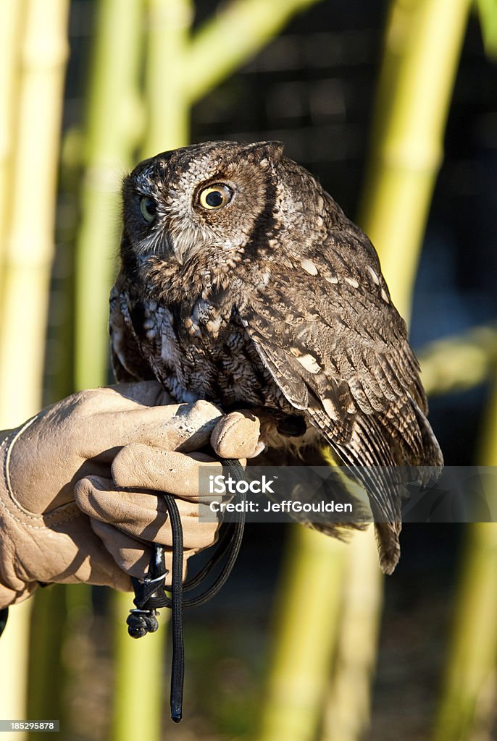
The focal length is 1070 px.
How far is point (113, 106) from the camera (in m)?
0.64
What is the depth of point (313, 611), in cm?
64.7
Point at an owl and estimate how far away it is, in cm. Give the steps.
Position in the image: (270, 313)
Endpoints: (143, 162), (398, 559)
Span in pixels = √((398 − 143)² + (559 − 162)²) = 472 px
Real span ≈ 21.5 cm
Depth = focal length × real span ÷ span in pixels = 1070 × 21.5 ÷ 472 = 48.7 cm
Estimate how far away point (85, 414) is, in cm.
45.9
